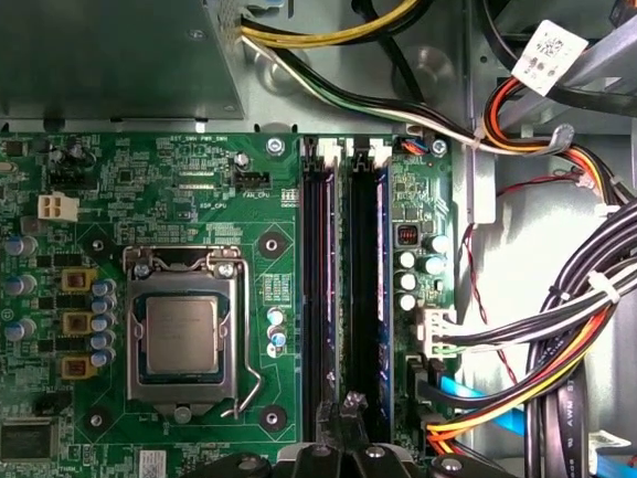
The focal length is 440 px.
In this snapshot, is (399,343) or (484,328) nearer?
(484,328)

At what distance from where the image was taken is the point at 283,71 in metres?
0.205

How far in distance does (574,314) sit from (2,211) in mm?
228

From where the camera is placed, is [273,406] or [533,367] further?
[273,406]

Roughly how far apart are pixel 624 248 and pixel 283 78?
6.03 inches

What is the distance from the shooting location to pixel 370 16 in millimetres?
207

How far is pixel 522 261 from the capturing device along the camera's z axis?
21.2 cm

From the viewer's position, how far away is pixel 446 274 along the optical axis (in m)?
0.190

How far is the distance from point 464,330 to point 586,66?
92 millimetres

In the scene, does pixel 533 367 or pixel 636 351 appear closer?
pixel 533 367

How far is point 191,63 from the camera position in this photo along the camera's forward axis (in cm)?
14.6

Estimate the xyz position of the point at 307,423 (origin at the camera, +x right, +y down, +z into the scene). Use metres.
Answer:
(-0.005, 0.079, 0.184)

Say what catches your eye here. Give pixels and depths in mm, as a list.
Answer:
- green motherboard [181, 191]: 191 mm

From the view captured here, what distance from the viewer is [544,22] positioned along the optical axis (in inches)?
4.66

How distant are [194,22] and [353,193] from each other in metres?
0.091

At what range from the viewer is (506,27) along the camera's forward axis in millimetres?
199

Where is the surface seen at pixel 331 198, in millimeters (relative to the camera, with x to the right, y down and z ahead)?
(6, -17, 186)

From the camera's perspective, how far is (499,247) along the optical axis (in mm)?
212
